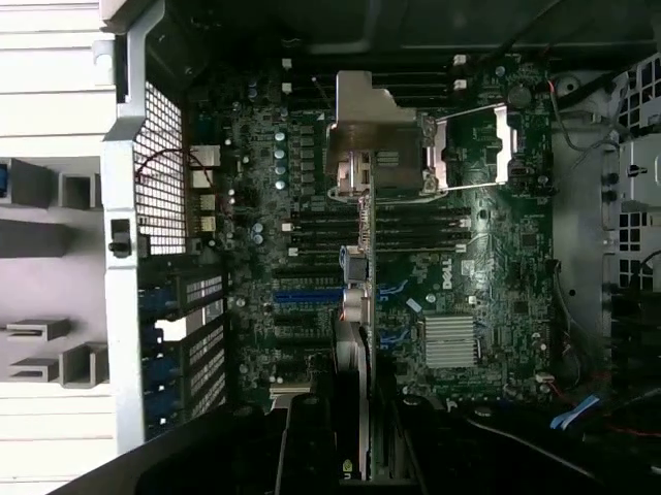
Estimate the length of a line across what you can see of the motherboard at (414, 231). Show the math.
True span ≈ 29.4 cm
Opposite edges: (210, 236), (550, 228)
Span in pixels = √((550 - 210)² + (236 - 228)²) = 340 px
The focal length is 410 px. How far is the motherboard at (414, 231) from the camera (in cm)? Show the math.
Distance = focal length × true span / span in pixels = 410 × 29.4 / 340 = 35.5 cm
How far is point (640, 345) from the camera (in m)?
0.283
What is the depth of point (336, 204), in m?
0.351
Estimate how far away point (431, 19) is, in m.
0.299
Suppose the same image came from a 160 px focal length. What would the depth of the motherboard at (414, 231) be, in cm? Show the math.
Distance = focal length × true span / span in pixels = 160 × 29.4 / 340 = 13.8 cm
